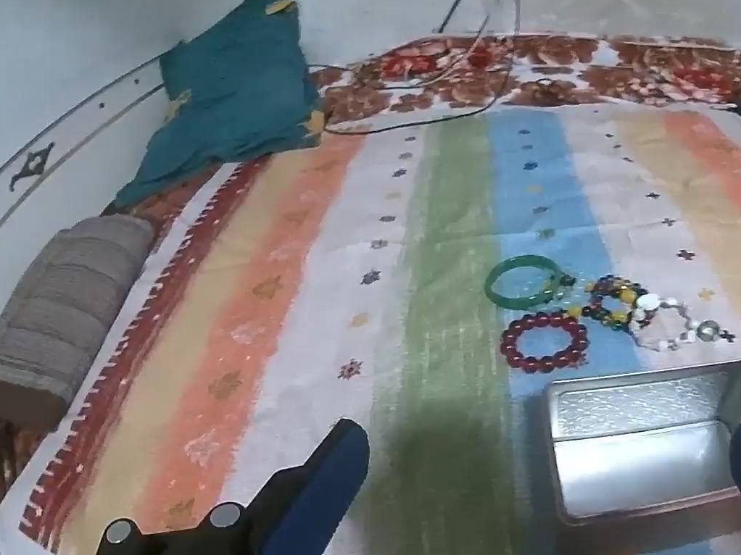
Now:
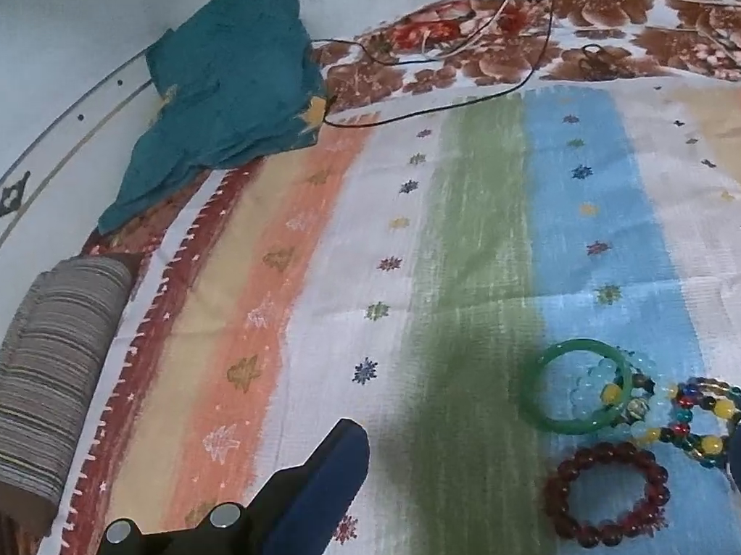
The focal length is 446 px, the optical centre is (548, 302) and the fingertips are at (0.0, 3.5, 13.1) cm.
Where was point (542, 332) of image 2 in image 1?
[499, 254]
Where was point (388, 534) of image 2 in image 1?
[384, 369]
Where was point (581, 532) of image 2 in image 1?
[525, 363]
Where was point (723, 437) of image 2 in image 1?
[627, 312]
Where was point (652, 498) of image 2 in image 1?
[576, 344]
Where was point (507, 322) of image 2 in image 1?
[474, 248]
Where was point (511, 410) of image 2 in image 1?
[477, 297]
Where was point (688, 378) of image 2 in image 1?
[601, 276]
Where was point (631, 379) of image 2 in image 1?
[560, 278]
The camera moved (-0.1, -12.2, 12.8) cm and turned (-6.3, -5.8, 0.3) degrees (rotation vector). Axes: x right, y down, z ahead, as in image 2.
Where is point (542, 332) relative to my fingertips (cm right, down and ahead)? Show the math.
Same point in image 1: (499, 254)
Lens distortion: small
With the camera's turn undone = (499, 254) rotated by (6.3, 5.8, -0.3) degrees = (544, 204)
Parallax in y = 204 - 332 = -128 px
Pixels from centre = 204 - 302 = -98 px
Depth = (focal length · move down - pixels from centre · move ahead) / parallax = (446 · (-12.2) - (-98) · 12.8) / (-128) = (-5441.2 - (-1254.4)) / (-128) = -4186.8 / (-128) = 32.7 cm
Right of the camera = (x - centre x) · depth / focal length = (542 - 548) · 32.7 / 446 = -0.4 cm
Down from the camera = (y - centre y) · depth / focal length = (332 - 302) · 32.7 / 446 = 2.2 cm
Offset = (right, down, depth) - fingertips = (-0.4, 2.2, 32.7) - (0.0, 3.5, 13.1) = (-0.4, -1.3, 19.6) cm
Is that point where the fingertips would close? no
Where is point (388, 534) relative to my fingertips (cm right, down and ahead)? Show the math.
Same point in image 1: (384, 369)
Lens distortion: too large to triangulate
Estimated depth ≈ 23.1 cm
Right of the camera ≈ -9.7 cm
Down from the camera ≈ 14.0 cm
Offset = (right, down, depth) - fingertips = (-9.7, 14.0, 23.1) - (0.0, 3.5, 13.1) = (-9.7, 10.5, 10.0) cm
Is that point where the fingertips would close? no
